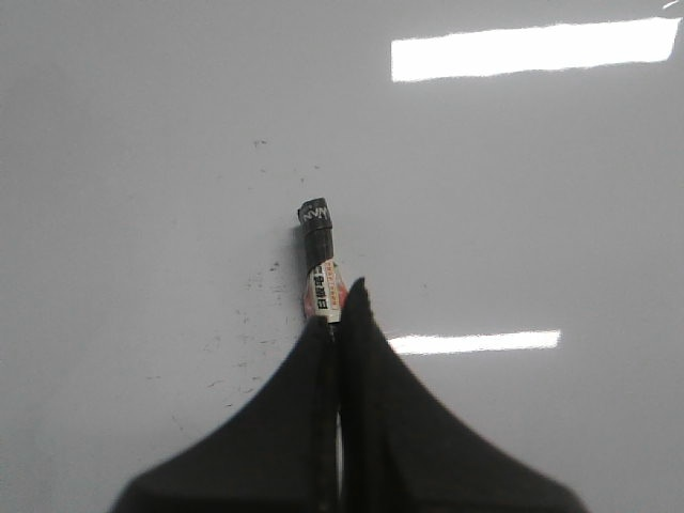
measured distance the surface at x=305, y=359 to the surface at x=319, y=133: 296mm
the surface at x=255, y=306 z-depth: 348mm
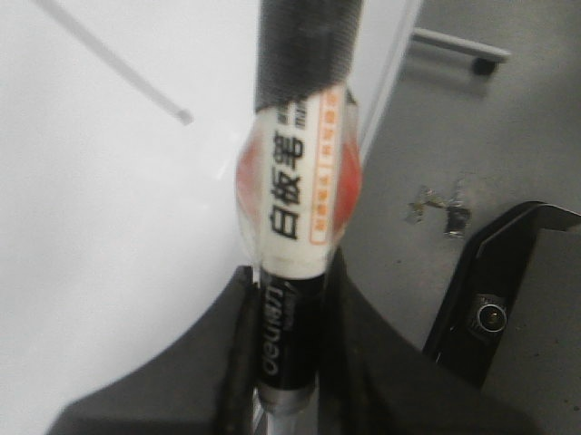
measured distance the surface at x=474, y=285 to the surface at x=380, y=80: 644mm
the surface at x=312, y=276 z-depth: 101mm
